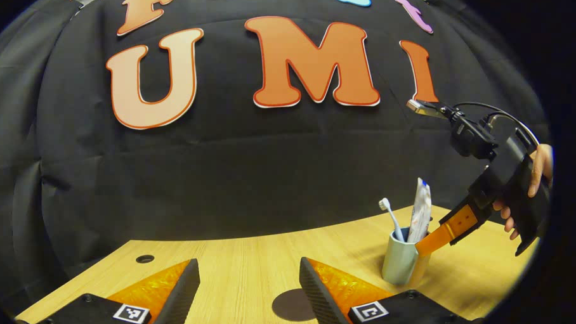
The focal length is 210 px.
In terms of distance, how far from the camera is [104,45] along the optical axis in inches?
13.74

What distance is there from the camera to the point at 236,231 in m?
0.571

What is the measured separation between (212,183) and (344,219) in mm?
444

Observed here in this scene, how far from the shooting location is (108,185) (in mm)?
446

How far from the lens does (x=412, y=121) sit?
2.040 feet

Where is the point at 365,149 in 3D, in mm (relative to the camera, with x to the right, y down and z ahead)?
(245, -47, 603)

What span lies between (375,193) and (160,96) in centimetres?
74.6

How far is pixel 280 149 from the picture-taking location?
54.4 cm

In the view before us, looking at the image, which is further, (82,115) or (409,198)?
(409,198)

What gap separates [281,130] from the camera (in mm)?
534

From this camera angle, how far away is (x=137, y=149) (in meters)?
0.453

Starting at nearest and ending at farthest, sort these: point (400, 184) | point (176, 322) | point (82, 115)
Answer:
1. point (176, 322)
2. point (82, 115)
3. point (400, 184)

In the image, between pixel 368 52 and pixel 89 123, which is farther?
pixel 368 52

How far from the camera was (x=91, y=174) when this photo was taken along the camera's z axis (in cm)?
41.5

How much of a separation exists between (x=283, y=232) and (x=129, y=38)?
2.873ft

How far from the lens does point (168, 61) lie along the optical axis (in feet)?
1.392

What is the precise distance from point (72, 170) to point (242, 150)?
556 millimetres

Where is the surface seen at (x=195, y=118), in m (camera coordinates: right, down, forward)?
(-0.236, -0.134, 0.476)

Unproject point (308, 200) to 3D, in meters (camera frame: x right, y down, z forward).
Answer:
(0.064, 0.127, 0.597)

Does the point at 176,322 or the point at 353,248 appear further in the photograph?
the point at 353,248

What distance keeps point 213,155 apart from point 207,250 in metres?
0.310

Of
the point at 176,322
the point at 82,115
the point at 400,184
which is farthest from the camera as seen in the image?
the point at 400,184

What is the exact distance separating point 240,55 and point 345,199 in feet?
1.872
